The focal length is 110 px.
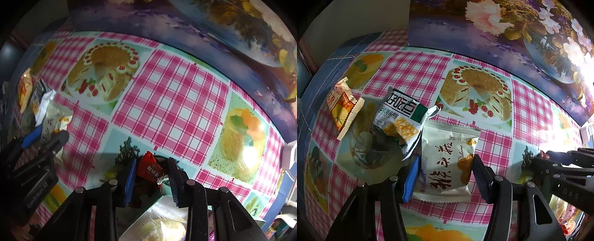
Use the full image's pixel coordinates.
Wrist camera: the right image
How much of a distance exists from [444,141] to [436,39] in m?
0.199

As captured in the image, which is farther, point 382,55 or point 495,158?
point 382,55

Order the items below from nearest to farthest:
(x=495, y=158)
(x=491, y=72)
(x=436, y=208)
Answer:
(x=436, y=208), (x=495, y=158), (x=491, y=72)

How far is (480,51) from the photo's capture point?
0.576ft

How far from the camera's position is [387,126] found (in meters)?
0.107

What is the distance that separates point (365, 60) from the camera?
183 millimetres

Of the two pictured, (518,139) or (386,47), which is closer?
(518,139)

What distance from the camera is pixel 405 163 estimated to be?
0.123 metres

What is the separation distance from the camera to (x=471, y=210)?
0.107 metres

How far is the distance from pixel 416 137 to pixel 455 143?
0.133 ft

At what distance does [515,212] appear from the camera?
10.4 cm

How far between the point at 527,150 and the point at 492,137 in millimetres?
66

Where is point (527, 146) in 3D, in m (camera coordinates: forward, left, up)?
(0.138, -0.124, -0.029)

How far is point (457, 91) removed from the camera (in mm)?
161

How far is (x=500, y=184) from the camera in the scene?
0.217 ft

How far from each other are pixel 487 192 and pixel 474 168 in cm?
3.6

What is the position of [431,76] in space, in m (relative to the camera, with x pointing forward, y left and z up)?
(0.168, 0.021, 0.082)
